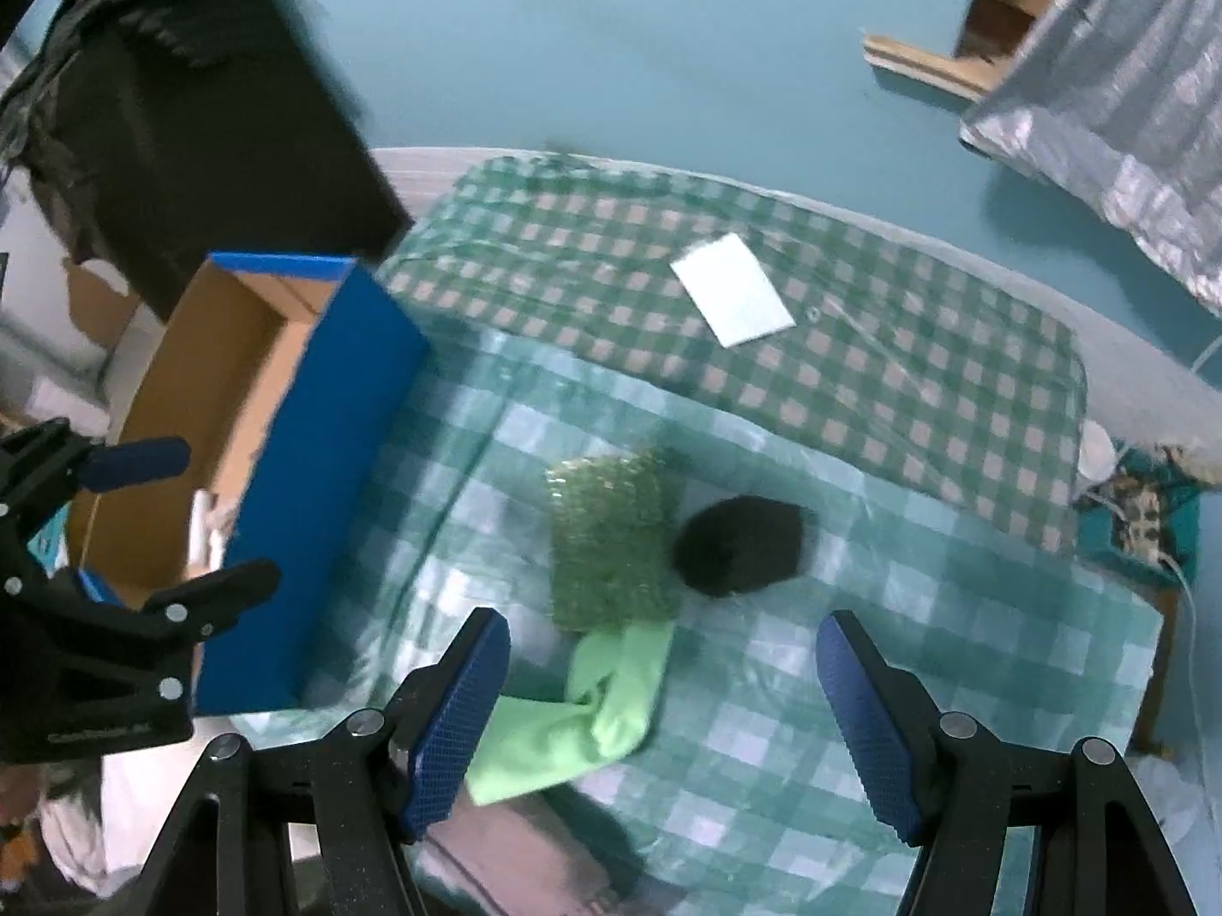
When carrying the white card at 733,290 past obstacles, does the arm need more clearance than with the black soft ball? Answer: Yes.
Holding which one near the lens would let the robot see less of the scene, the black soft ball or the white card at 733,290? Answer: The white card.
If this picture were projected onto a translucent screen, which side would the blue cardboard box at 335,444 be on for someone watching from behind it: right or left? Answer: Right.
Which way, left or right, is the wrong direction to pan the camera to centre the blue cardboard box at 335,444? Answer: Right.
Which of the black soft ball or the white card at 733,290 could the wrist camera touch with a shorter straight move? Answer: The black soft ball.
